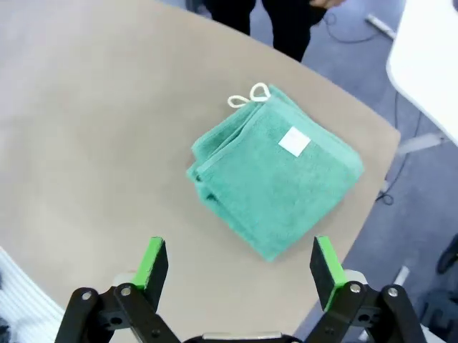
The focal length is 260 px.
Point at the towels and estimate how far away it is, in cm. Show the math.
Location: (276, 175)
Edge pixels: (222, 123), (322, 217)
Span in the image = √((322 − 222)² + (217 − 123)²) = 137 px
True span ≈ 18.8 cm
Depth = focal length × true span / span in the image = 260 × 18.8 / 137 = 35.7 cm
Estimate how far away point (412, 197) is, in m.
1.26
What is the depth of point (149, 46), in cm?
40.4
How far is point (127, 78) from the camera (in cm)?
39.9
